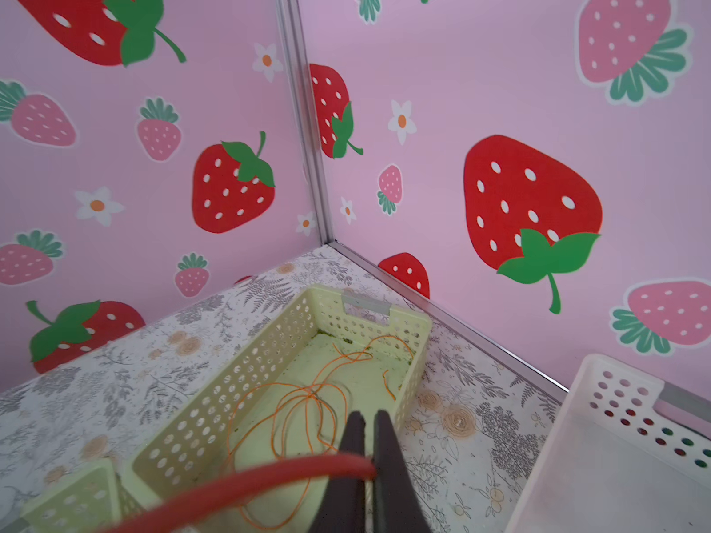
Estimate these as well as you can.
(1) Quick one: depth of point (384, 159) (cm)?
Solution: Looks like 53.2 centimetres.
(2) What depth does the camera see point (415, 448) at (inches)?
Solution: Roughly 13.6 inches.
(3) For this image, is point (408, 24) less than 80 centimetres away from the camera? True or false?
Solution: True.
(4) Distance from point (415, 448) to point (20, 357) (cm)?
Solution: Roughly 67.6 centimetres.
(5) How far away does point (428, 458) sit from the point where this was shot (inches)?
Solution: 13.2 inches, roughly.
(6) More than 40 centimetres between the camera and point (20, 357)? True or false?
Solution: True.
